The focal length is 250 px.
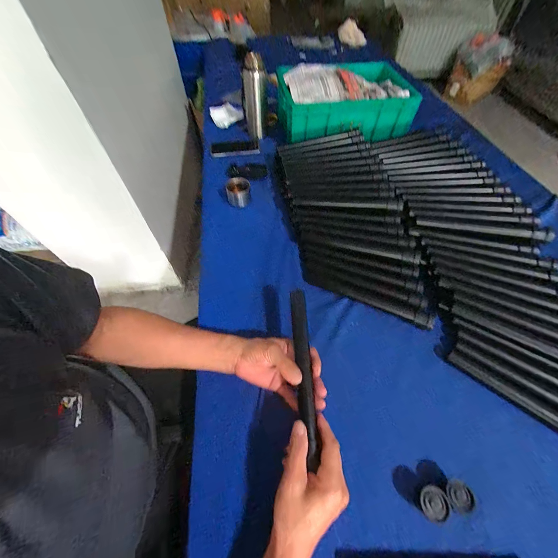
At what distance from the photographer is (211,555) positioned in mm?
316

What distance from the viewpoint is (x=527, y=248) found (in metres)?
0.511

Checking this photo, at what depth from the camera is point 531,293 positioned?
46.8cm

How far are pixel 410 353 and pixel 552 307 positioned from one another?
0.262m

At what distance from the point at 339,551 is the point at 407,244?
0.512 metres

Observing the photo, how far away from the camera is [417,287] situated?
1.639ft

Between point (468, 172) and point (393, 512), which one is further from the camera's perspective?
point (468, 172)

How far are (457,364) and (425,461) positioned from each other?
169 millimetres

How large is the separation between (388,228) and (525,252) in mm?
270

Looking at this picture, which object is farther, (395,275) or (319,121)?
(319,121)

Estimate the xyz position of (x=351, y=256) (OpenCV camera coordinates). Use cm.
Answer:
(15.8, -4.8, 54.1)

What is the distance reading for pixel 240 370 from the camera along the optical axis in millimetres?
404

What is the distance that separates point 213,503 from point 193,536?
39 mm

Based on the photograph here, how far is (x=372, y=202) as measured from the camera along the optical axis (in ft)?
1.889

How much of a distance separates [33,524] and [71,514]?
0.041m

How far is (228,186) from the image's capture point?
0.641 m

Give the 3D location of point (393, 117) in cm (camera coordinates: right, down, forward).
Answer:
(35.6, -50.4, 78.1)

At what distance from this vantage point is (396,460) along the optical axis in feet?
1.204

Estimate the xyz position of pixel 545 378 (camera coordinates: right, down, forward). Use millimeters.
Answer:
(428, 160, 402)

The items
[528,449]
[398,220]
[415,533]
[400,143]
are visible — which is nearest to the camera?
[415,533]

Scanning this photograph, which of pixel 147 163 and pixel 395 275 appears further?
pixel 147 163

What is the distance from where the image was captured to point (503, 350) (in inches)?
16.92

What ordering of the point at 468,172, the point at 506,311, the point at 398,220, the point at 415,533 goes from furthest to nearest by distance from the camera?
the point at 468,172 → the point at 398,220 → the point at 506,311 → the point at 415,533
